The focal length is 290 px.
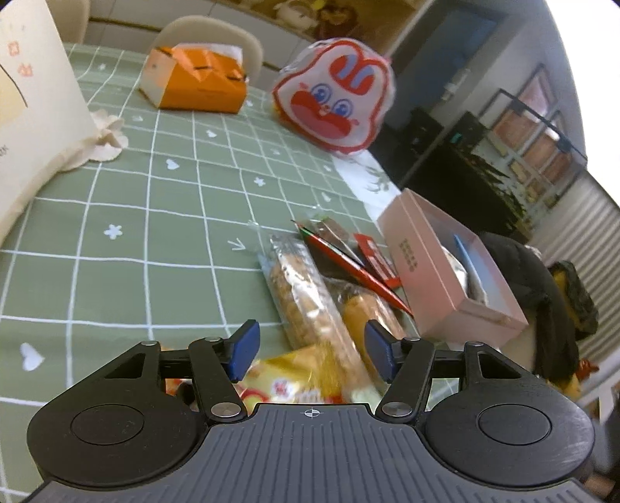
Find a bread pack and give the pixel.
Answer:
[368, 313]

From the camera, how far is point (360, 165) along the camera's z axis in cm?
56.2

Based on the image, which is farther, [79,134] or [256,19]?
[256,19]

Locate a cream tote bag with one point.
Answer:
(35, 108)

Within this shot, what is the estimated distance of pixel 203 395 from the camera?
0.062 meters

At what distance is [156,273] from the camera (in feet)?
0.569

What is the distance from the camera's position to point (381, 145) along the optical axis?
7.239ft

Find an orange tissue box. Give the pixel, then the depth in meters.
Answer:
[198,79], 0.316 meters

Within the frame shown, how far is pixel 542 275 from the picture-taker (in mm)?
586

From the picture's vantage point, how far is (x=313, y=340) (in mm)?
170

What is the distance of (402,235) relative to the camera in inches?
14.22

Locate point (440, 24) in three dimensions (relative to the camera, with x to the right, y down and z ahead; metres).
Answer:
(1.370, -2.462, 2.092)

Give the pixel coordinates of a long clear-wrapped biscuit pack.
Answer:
[306, 302]

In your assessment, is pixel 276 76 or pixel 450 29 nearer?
pixel 276 76

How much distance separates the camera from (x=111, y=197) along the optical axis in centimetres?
18.8

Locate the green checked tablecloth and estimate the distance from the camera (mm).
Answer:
(154,240), 189 mm

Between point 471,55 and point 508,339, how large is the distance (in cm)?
260.4

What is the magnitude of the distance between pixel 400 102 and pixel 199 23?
2354mm

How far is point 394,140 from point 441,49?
4.276 ft

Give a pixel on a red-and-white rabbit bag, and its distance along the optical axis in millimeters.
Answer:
[337, 92], 452 millimeters

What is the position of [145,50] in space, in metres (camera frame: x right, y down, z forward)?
(-0.662, -0.830, 0.800)

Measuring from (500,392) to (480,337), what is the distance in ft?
1.042
